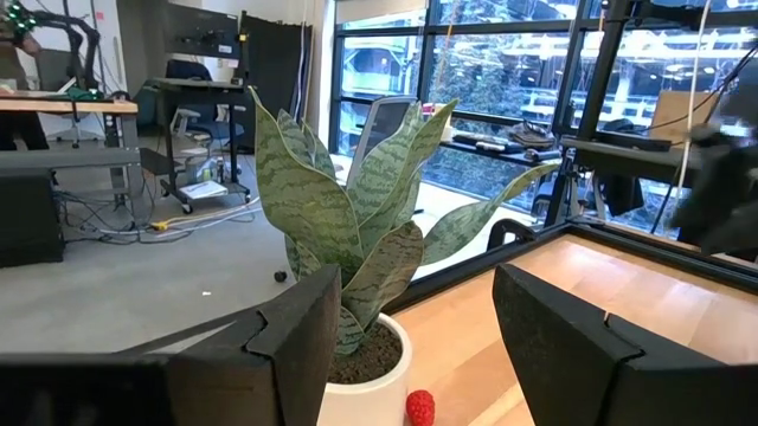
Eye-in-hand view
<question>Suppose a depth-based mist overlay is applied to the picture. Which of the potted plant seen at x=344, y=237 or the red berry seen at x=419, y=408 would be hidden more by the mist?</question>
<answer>The red berry.</answer>
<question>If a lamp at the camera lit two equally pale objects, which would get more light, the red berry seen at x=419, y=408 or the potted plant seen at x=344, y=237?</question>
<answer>The potted plant.</answer>
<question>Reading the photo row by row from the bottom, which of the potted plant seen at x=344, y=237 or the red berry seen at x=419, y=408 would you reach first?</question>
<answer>The red berry.</answer>
